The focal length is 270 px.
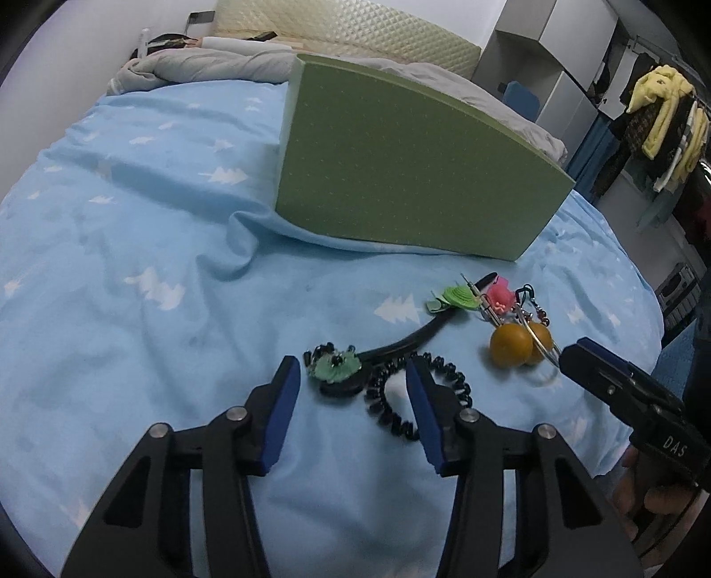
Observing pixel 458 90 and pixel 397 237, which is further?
pixel 458 90

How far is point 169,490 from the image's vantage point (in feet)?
0.144

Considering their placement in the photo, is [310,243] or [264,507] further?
[310,243]

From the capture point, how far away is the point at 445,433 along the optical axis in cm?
6.9

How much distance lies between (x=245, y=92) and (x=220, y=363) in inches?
20.25

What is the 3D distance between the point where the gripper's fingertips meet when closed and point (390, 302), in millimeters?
51

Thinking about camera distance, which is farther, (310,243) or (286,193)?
(310,243)

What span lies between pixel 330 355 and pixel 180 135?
305mm

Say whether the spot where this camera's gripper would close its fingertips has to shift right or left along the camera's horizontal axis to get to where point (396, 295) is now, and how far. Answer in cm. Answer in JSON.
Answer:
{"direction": "right", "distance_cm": 2.7}

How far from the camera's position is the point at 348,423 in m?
0.113

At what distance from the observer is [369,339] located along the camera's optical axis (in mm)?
146

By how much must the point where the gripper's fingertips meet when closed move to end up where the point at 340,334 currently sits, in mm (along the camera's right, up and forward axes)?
(-6, 13, 13)

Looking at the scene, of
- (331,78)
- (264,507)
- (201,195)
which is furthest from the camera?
(201,195)

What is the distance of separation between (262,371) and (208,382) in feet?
0.085

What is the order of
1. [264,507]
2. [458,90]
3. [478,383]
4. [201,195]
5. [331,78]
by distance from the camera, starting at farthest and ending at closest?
[458,90]
[201,195]
[478,383]
[331,78]
[264,507]

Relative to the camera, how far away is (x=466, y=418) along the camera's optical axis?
0.236 ft

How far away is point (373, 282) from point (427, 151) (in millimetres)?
88

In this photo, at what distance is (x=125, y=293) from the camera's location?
0.355 feet

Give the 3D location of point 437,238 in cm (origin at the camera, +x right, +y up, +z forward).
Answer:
(6.5, 4.2, 20.1)

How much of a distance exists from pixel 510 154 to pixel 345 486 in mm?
216

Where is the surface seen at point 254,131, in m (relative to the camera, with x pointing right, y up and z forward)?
(-0.116, 0.191, 0.268)

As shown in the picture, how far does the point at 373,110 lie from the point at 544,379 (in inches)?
7.98

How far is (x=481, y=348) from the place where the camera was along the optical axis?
15.9 cm

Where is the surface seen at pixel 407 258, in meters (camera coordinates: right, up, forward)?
(0.039, 0.024, 0.192)

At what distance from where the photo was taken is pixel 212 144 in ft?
0.753

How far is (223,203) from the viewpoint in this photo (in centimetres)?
16.1

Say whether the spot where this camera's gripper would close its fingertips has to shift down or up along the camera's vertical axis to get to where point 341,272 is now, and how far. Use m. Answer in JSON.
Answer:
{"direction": "up", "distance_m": 0.047}
